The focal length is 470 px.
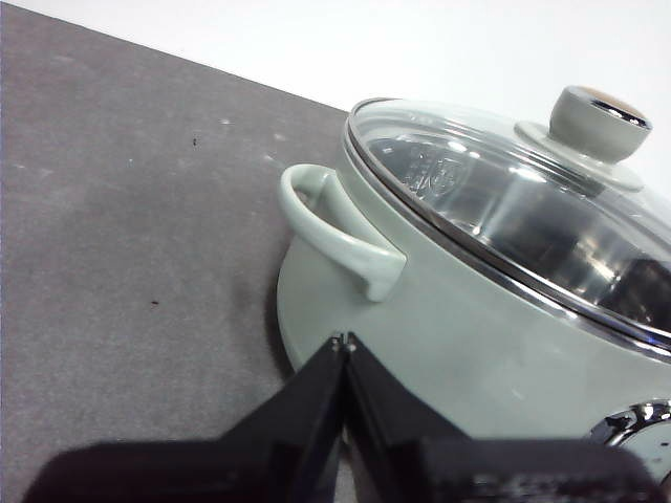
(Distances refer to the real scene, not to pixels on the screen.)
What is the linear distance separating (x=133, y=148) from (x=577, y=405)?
397 millimetres

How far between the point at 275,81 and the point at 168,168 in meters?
0.372

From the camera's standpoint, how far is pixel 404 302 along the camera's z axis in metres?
0.183

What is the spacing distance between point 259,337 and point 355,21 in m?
0.566

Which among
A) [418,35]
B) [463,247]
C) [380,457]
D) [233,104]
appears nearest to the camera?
[380,457]

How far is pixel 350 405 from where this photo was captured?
107 millimetres

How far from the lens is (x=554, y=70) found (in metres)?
0.774

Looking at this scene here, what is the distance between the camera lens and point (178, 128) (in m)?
0.491

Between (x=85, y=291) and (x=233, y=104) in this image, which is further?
(x=233, y=104)

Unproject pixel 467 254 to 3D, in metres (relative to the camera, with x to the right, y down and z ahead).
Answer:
(0.043, 0.001, 0.166)

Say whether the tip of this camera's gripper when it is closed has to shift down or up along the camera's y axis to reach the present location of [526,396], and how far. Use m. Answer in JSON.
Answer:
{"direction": "down", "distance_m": 0.026}

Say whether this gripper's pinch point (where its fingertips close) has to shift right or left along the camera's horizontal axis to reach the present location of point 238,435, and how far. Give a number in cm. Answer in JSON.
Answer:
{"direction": "left", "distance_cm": 1.7}

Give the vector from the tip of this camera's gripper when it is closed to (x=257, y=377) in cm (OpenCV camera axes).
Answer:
(-4.8, 4.4, 13.4)

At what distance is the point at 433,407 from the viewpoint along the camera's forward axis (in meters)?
0.190

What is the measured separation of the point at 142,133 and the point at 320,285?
322 millimetres

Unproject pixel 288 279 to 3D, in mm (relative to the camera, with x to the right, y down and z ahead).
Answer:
(-28, 14, 245)

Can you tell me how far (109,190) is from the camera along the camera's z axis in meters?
0.359

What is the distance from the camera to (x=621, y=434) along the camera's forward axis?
0.178 meters

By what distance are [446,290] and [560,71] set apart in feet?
2.451

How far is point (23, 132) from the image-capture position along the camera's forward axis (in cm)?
38.0

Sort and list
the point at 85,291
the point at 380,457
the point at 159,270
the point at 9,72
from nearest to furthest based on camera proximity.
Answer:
the point at 380,457, the point at 85,291, the point at 159,270, the point at 9,72

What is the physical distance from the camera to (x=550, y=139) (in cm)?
24.1

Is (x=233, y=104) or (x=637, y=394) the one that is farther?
(x=233, y=104)

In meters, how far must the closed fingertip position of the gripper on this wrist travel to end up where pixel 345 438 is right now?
0.040

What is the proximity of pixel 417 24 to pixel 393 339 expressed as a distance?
0.645m

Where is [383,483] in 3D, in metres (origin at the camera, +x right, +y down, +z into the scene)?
(0.006, 0.038, 0.077)

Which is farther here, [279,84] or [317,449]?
[279,84]
